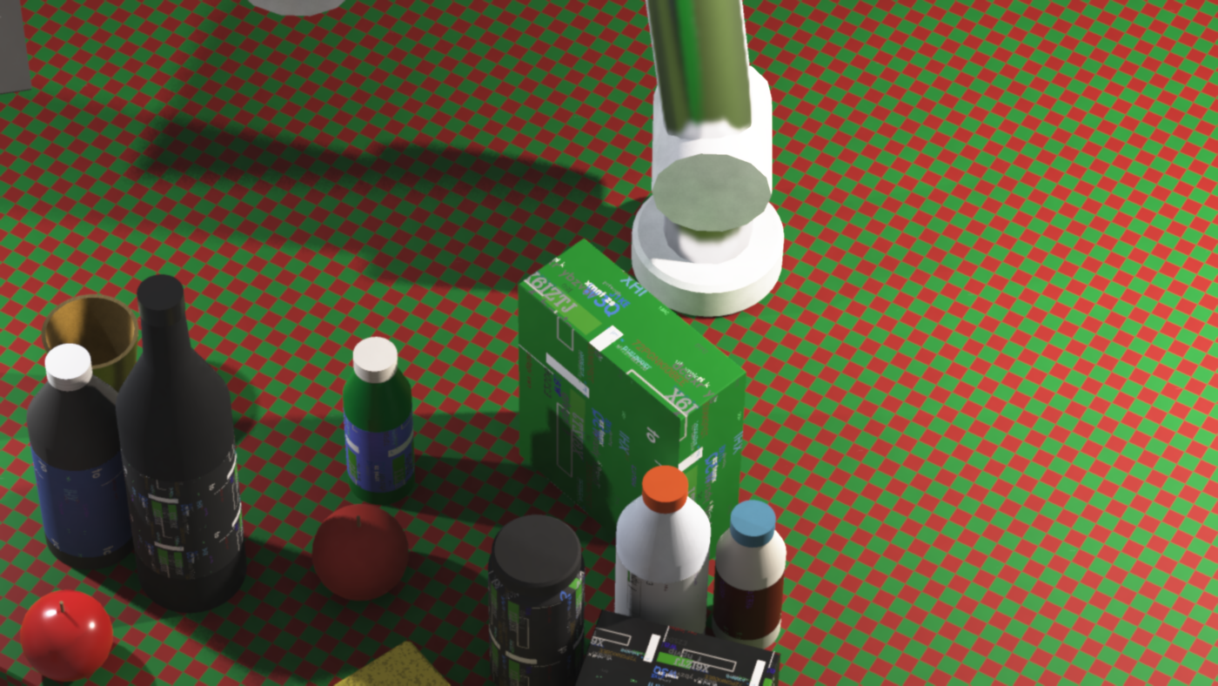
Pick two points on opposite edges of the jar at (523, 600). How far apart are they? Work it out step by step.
True size ~ 6.3 cm
Edges: (488, 600), (584, 600)
Size in pixels = 584 - 488 = 96 px
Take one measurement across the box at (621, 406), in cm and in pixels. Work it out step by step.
True size ~ 19.8 cm
Edges: (518, 321), (738, 502)
Size in pixels = sqrt((738 - 518)**2 + (502 - 321)**2) = 285 px
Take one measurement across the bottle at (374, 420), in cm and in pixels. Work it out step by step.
True size ~ 4.7 cm
Edges: (345, 422), (412, 419)
Size in pixels = sqrt((412 - 345)**2 + (422 - 419)**2) = 67 px
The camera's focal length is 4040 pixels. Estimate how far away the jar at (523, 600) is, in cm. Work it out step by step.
Distance = focal length * true size / size in pixels = 4040 * 6.3 / 96 = 265.1 cm
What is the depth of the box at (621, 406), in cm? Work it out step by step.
Distance = focal length * true size / size in pixels = 4040 * 19.8 / 285 = 280.7 cm
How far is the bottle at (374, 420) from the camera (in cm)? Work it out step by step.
Distance = focal length * true size / size in pixels = 4040 * 4.7 / 67 = 283.4 cm
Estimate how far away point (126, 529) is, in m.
2.801
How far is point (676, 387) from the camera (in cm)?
267.8
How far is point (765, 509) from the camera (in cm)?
270.0
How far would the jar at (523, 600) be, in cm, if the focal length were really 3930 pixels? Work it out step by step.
Distance = focal length * true size / size in pixels = 3930 * 6.3 / 96 = 257.9 cm
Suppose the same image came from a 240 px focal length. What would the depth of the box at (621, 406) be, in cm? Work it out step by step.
Distance = focal length * true size / size in pixels = 240 * 19.8 / 285 = 16.7 cm
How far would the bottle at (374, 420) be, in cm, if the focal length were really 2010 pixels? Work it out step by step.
Distance = focal length * true size / size in pixels = 2010 * 4.7 / 67 = 141.0 cm
